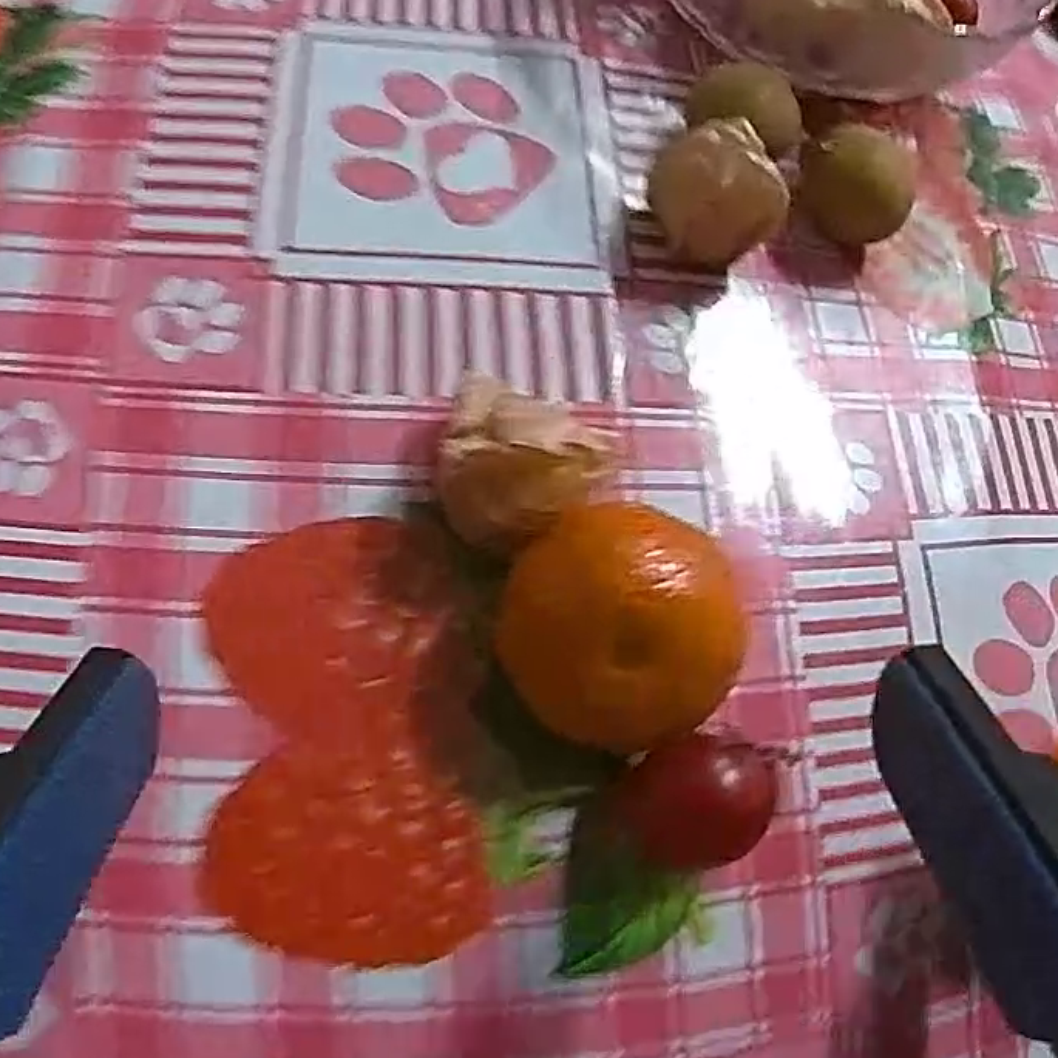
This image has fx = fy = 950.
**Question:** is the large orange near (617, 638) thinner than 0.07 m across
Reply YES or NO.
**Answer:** YES

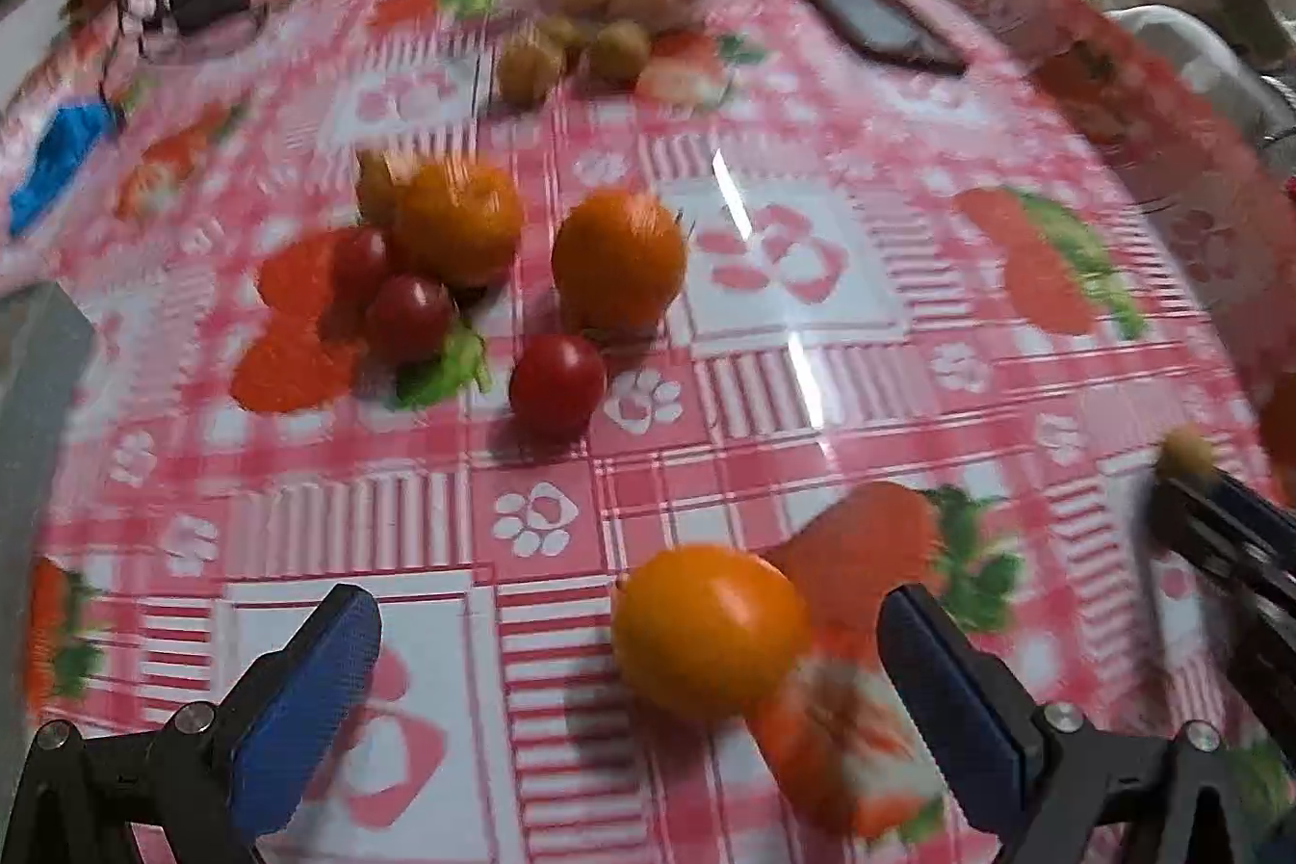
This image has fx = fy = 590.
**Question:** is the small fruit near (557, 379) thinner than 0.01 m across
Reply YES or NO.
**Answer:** NO

